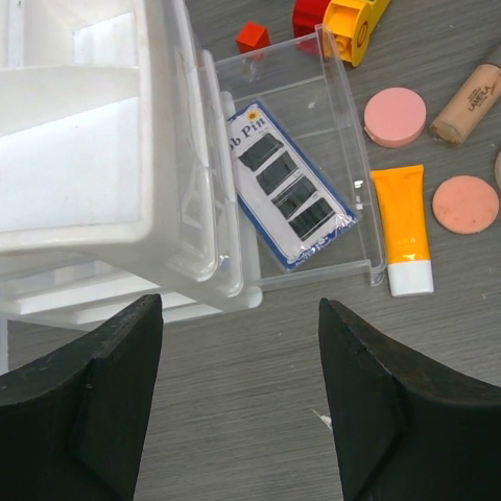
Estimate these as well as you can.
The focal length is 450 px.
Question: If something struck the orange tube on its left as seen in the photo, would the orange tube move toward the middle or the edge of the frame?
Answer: The edge

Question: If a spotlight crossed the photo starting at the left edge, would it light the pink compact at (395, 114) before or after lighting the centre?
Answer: After

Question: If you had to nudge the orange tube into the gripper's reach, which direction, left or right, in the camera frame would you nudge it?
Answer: Left

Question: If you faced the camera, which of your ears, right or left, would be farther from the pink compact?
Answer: Right

